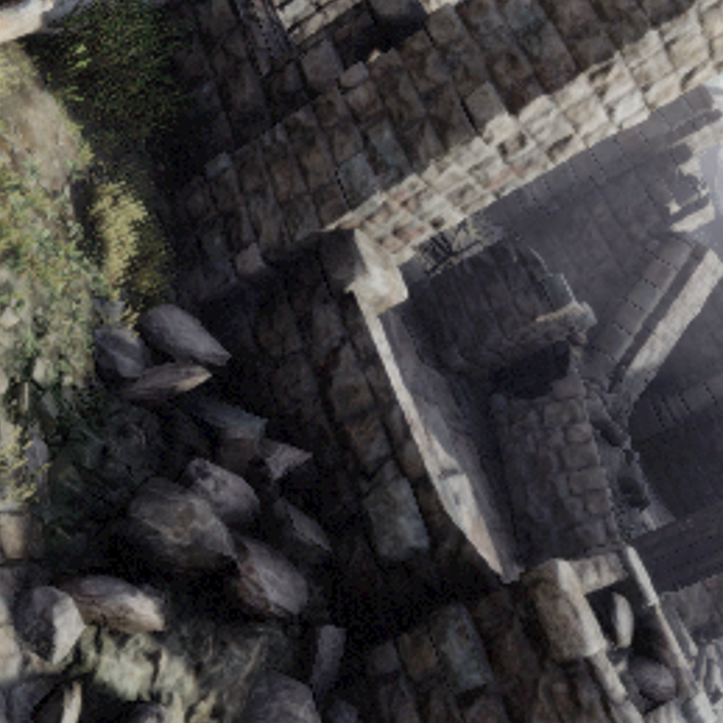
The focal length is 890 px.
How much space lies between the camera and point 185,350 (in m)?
7.62

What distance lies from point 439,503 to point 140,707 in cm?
281

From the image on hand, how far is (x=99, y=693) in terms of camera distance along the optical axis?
18.9 ft

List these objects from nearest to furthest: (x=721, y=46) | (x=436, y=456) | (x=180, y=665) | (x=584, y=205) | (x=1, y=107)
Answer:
(x=180, y=665)
(x=1, y=107)
(x=721, y=46)
(x=436, y=456)
(x=584, y=205)

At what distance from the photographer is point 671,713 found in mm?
6872

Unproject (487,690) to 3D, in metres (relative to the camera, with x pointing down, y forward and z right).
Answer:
(2.30, 6.85, 0.90)

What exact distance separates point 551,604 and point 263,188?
4.46m

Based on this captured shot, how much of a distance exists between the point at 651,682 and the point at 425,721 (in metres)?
1.73

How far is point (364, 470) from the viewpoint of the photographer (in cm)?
789

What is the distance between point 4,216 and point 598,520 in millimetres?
8561

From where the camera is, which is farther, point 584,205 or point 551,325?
point 584,205

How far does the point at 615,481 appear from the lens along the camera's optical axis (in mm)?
18330

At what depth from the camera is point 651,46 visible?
7.17 metres

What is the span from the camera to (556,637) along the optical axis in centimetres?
664

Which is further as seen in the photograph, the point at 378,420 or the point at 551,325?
the point at 551,325

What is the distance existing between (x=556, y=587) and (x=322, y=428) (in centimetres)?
249

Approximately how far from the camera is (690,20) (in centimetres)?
702

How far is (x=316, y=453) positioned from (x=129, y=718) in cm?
293

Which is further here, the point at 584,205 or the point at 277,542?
the point at 584,205

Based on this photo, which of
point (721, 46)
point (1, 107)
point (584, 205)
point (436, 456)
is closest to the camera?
point (1, 107)

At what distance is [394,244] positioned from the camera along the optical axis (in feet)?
29.2

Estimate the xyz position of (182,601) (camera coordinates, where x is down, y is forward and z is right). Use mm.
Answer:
(1593, 6430, -1225)

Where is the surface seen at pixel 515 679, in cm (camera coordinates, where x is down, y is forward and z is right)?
(220, 677, 109)
